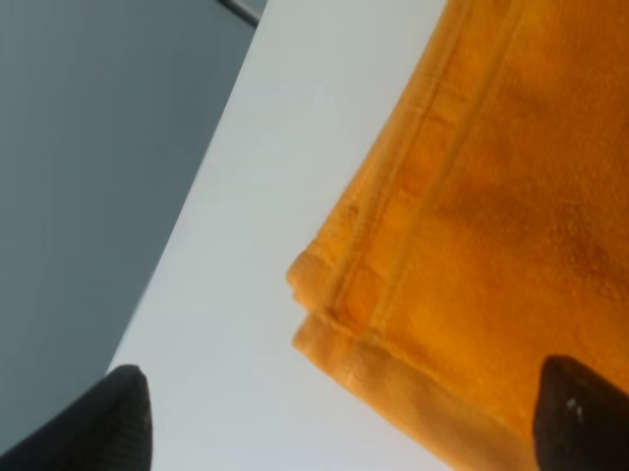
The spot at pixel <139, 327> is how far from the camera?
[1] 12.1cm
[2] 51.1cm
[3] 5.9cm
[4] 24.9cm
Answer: 4
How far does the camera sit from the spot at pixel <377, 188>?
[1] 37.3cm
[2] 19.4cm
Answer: 2
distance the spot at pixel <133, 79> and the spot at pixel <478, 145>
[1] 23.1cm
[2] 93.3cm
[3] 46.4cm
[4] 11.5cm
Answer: 1
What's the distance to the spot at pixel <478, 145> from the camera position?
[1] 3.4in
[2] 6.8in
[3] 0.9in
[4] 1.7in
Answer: 2
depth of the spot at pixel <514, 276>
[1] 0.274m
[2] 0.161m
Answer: 2
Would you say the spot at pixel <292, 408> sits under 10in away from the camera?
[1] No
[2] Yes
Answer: 2
